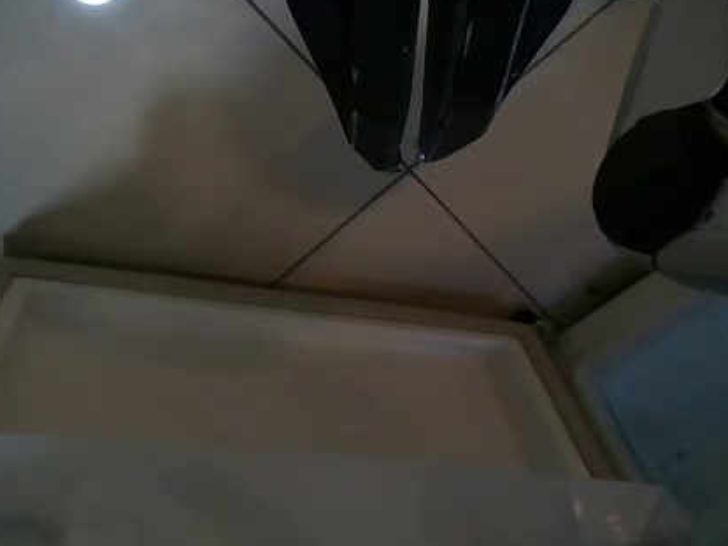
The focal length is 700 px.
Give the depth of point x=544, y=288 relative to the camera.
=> That's 77.2 cm.
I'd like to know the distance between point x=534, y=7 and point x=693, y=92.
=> ~35.7 cm
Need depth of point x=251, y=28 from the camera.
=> It's 59.7 cm away.
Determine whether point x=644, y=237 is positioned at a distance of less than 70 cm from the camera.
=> yes
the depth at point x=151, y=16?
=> Depth: 58.3 cm.
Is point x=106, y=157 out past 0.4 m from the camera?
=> yes
